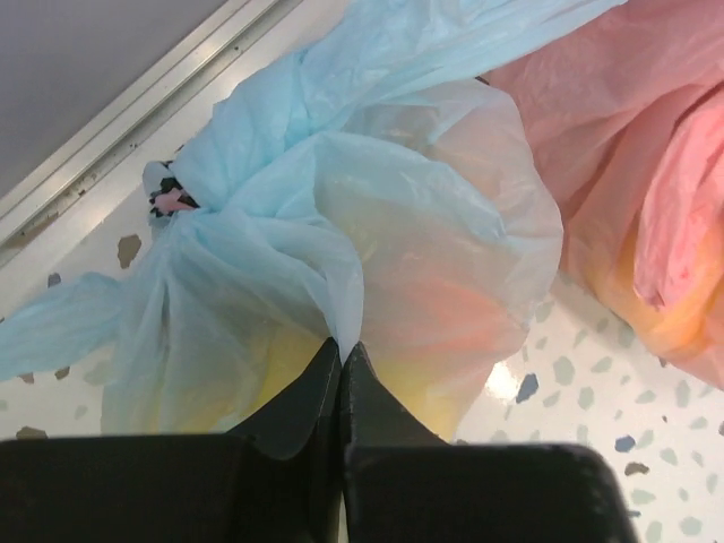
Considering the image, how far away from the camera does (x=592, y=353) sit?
0.294 metres

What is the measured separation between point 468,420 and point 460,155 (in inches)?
6.78

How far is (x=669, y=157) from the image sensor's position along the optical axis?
0.577 feet

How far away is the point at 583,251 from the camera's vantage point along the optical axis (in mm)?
237

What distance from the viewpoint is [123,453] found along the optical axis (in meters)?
0.036

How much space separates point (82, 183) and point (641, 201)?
0.934 feet

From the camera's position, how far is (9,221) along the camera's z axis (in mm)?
245

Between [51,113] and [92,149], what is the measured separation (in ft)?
0.081

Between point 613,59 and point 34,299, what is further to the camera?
point 34,299

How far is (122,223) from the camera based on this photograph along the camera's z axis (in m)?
0.239

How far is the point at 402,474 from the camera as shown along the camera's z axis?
0.114ft

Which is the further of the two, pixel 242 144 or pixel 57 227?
pixel 57 227

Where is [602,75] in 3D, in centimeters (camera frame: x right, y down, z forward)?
(10.5, -9.0, 19.6)

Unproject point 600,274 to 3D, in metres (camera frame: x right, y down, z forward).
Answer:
(0.121, 0.000, 0.229)

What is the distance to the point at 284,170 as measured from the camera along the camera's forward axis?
0.625 ft

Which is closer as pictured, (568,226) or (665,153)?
(665,153)

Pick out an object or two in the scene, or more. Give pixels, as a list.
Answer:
- tied knot (181, 205)
- fruit (440, 328)

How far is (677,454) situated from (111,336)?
383mm
